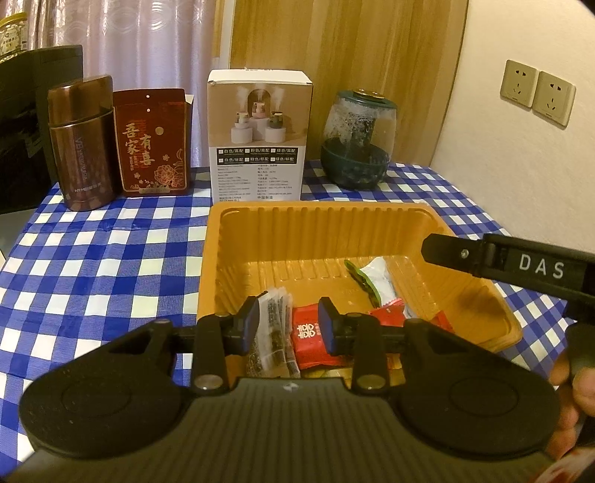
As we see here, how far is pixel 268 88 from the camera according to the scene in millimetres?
310

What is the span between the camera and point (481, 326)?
0.220 meters

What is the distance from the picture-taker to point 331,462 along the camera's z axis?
0.037 metres

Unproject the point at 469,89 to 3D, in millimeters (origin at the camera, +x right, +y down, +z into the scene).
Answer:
(413, -336, 477)

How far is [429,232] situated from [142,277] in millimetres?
341

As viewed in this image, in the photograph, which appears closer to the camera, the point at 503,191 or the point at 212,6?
the point at 503,191

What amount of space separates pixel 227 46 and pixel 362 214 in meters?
0.364

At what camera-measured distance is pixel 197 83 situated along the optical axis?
1.086 metres

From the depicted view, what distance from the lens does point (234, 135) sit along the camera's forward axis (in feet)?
1.122

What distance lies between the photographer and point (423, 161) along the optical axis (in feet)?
2.093

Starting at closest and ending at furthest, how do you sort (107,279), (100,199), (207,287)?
1. (207,287)
2. (107,279)
3. (100,199)

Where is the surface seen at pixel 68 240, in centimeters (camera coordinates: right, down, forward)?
(-30.1, 0.7, 28.9)

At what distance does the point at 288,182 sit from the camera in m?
0.403

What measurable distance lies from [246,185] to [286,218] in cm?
12.3

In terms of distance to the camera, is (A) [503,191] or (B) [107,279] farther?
(A) [503,191]

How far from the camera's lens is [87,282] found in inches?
9.74

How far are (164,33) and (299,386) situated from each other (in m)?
1.362

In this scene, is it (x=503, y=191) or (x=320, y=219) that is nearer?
(x=320, y=219)

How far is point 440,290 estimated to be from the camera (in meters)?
0.286

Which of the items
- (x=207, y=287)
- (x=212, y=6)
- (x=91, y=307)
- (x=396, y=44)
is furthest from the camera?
(x=212, y=6)

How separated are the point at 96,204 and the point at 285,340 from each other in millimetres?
350

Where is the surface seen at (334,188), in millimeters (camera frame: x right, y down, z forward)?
(76, -80, 473)

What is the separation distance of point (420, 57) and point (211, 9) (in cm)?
97.0
